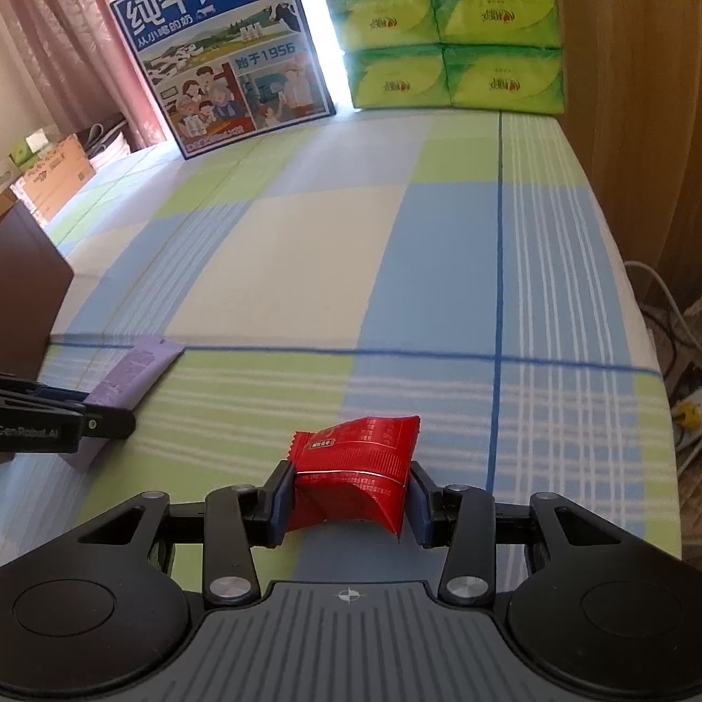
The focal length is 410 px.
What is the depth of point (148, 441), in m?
0.217
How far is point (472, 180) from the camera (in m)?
0.290
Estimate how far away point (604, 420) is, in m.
0.162
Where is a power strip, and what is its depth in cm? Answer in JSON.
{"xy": [695, 416], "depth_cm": 35.9}
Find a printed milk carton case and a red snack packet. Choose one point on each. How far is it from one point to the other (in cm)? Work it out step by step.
Printed milk carton case: at (224, 71), depth: about 38.1 cm
Red snack packet: at (358, 459), depth: about 12.2 cm
Gap in the image plane: about 43.4 cm
Depth gap = 38.1 - 12.2 = 25.9 cm
Distance = sqrt(gap in the image plane^2 + depth gap^2) = sqrt(43.4^2 + 25.9^2) = 50.5 cm
